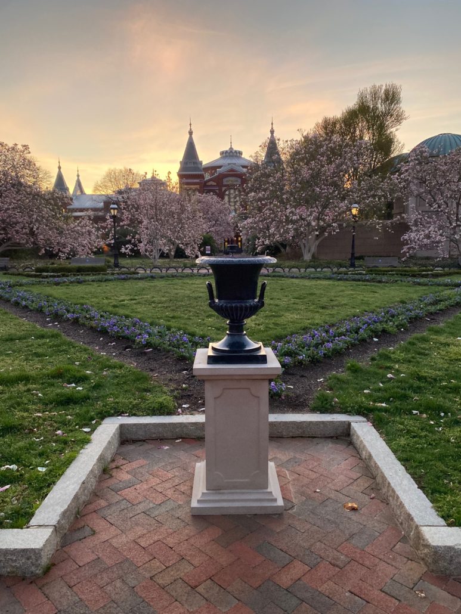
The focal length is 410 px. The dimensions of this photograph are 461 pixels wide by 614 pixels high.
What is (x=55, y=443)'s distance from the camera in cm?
356

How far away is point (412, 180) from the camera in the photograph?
77.0 feet

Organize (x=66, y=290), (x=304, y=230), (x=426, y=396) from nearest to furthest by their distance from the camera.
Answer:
(x=426, y=396) → (x=66, y=290) → (x=304, y=230)

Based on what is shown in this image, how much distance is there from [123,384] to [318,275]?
14.1 m

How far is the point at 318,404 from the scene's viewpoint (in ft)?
14.4

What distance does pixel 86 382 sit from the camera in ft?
16.5

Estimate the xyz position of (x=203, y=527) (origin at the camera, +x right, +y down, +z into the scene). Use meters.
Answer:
(-0.18, 1.45, 2.73)

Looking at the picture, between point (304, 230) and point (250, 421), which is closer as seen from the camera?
point (250, 421)

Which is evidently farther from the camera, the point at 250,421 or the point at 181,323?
the point at 181,323

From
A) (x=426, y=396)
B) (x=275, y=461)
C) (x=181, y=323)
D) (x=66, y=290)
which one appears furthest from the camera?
(x=66, y=290)

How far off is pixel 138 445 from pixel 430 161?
24.2 m

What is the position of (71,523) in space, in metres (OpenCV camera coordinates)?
(-1.05, 1.43, 2.73)

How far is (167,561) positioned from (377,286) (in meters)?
13.6

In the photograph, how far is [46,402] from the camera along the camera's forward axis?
4.39 m

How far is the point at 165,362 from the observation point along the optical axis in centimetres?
582

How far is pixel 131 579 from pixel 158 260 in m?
26.5

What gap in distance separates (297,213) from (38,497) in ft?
77.0

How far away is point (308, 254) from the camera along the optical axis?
26250 millimetres

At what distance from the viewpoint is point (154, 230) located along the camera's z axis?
2561 centimetres

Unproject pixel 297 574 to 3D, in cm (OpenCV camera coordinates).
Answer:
(38, 151, 233)

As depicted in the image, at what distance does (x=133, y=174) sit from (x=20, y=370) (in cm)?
3025

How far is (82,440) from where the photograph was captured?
3553 mm

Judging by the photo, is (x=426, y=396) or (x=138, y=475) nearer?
(x=138, y=475)
